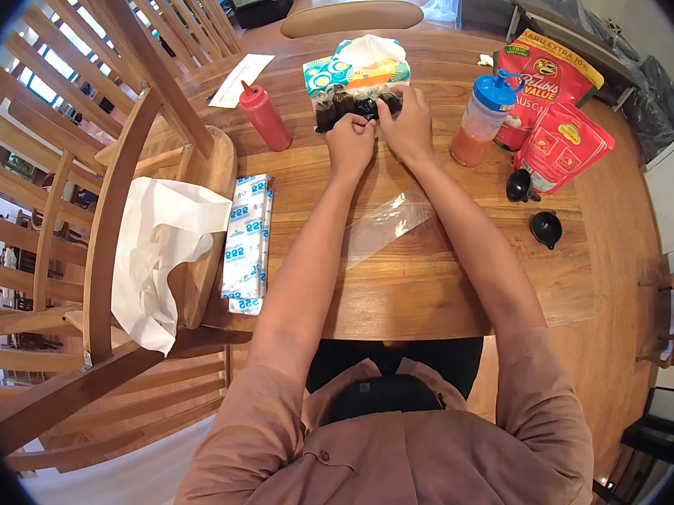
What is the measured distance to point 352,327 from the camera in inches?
14.92

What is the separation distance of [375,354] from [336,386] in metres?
0.124

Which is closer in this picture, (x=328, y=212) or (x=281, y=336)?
(x=281, y=336)

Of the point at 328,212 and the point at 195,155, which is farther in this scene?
the point at 195,155

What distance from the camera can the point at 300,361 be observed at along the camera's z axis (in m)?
0.261

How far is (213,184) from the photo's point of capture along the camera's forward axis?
1.358ft

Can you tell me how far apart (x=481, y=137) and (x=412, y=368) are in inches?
17.88

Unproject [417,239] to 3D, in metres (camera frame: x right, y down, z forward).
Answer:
(0.125, -0.020, 0.393)

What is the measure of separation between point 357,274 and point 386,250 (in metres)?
0.057

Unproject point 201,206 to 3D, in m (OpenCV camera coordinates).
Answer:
(-0.180, -0.060, 0.308)

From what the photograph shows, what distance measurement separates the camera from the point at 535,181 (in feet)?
1.110

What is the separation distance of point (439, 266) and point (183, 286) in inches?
16.34

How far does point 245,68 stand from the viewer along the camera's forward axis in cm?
55.0

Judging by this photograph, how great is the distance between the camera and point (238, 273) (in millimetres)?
387

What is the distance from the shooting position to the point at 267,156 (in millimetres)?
473

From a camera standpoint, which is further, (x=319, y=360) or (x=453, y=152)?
(x=319, y=360)

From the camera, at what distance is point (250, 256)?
396 mm

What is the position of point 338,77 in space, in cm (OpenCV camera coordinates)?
(0.0, -31.3, 38.9)

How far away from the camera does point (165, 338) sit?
26.6cm

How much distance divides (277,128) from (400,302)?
0.354m

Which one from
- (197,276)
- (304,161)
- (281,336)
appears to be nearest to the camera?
(281,336)

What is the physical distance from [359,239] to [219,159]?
0.974ft

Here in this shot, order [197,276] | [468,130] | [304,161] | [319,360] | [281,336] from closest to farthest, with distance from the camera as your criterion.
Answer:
[281,336] → [468,130] → [197,276] → [304,161] → [319,360]
